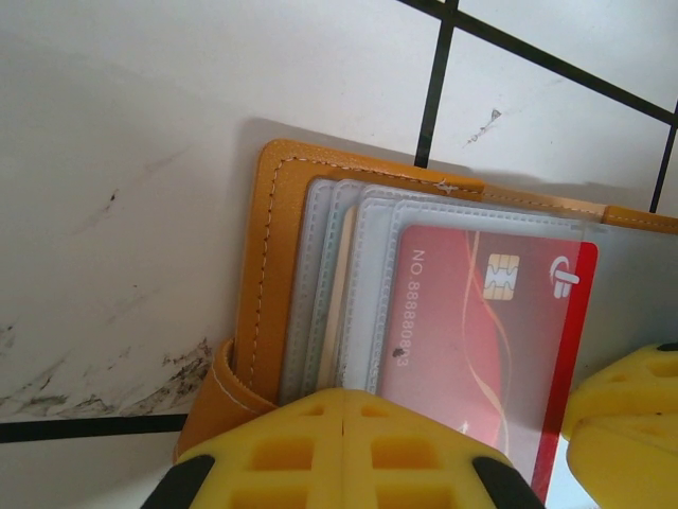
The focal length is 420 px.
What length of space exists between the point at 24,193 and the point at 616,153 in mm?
156

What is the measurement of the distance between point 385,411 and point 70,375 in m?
0.060

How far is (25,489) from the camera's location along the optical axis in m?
0.078

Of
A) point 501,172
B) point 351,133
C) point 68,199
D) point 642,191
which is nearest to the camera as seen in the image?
point 68,199

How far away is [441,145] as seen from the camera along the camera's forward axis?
0.104 meters

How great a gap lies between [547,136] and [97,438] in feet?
0.436

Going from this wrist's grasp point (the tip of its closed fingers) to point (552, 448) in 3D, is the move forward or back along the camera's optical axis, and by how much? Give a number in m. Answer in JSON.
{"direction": "forward", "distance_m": 0.025}

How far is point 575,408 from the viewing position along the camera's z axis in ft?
0.367

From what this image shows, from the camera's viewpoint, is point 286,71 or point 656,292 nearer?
point 286,71

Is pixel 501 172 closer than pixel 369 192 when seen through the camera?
No

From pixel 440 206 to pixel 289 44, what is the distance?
0.045 metres

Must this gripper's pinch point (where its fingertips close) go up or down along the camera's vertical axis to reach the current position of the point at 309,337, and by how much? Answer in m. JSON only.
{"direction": "up", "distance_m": 0.017}

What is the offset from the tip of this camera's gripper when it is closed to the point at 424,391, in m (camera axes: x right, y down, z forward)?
(0.019, -0.003, 0.002)

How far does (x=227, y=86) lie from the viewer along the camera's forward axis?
0.081 meters

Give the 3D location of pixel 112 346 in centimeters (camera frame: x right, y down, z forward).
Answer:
(-4.3, 1.7, 8.0)

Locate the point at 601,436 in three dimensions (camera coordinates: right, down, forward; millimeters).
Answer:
(60, 41, 95)

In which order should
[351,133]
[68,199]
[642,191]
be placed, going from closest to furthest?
[68,199]
[351,133]
[642,191]

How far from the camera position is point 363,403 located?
0.272 feet

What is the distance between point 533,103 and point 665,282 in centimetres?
7.3

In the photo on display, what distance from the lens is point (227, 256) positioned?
0.086 metres

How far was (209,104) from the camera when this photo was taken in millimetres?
80

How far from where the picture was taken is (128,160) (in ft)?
0.250

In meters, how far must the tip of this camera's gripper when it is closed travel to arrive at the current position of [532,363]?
0.052

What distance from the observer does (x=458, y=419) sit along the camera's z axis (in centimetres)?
10.2

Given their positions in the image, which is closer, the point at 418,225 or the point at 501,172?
the point at 418,225

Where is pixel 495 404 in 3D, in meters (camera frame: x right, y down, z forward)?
(0.040, 0.037, 0.106)

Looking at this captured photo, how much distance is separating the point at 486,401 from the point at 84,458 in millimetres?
90
